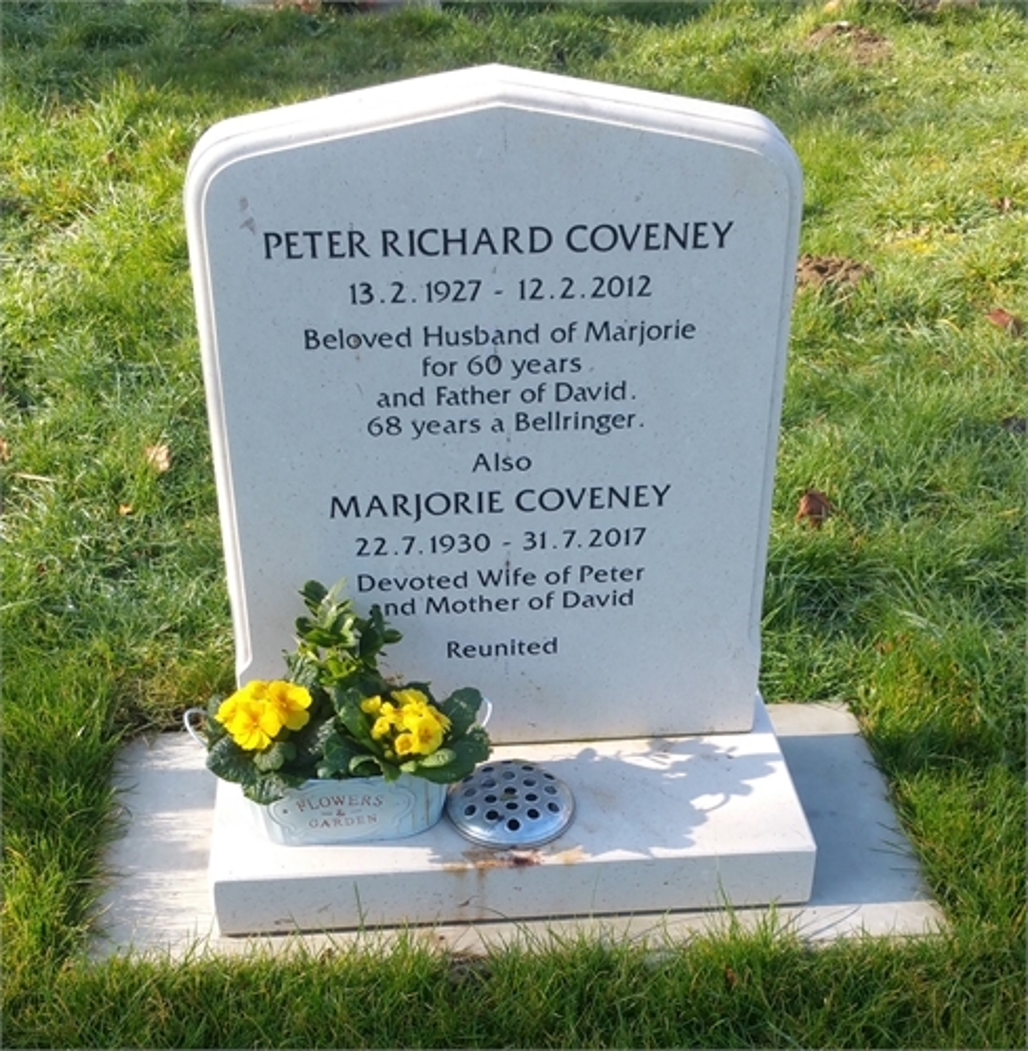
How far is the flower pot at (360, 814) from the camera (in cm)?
242.2
